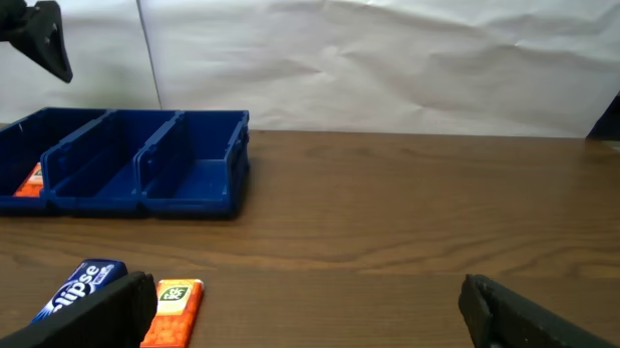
Depth of the blue pack at 78,290 from the viewer, in mm? A rough figure will do.
264mm from the camera.
Find the depth of point 567,111. Use mm. A rough figure will do.
Point 567,111 sits about 594mm away.
is the camera less than 200mm away from the white backdrop at 394,60
Yes or no?
No
Point 454,282 and the orange pack at 173,302: which is further from the camera?
Point 454,282 sits farther back.
How far off is point 171,80 from whoever took this picture, in mm? A rough figure will do.
Roughly 561mm.
the depth at point 326,269, in mm? A rough figure will do.
It's 326mm away.
Can you tell how far point 491,256 is from the camera, in mm? A rough figure will do.
About 348mm from the camera.
